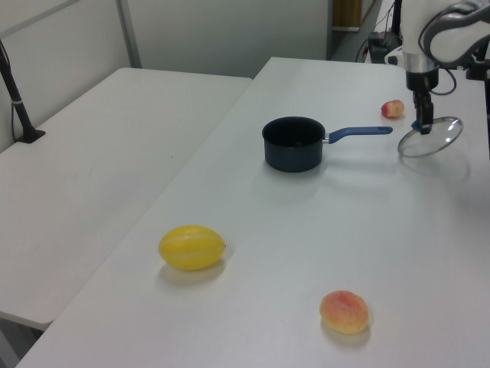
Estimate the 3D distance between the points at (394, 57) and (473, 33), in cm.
24.4
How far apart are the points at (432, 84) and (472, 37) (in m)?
0.215
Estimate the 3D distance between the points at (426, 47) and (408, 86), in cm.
18.7
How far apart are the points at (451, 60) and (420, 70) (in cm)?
14.3
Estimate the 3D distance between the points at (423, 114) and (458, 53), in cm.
22.3
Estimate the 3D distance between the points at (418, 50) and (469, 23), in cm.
16.8
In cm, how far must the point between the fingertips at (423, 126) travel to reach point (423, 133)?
3.6
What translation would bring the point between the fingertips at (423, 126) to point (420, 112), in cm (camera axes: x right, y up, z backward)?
-3.1, 2.9, 6.2
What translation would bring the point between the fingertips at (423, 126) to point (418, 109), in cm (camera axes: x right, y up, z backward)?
-3.7, 3.7, 6.3
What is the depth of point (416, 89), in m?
1.135
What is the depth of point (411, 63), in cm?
109.4
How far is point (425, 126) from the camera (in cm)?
118.6
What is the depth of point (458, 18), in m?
0.935
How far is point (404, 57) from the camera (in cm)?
110.5
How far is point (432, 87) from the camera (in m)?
1.127
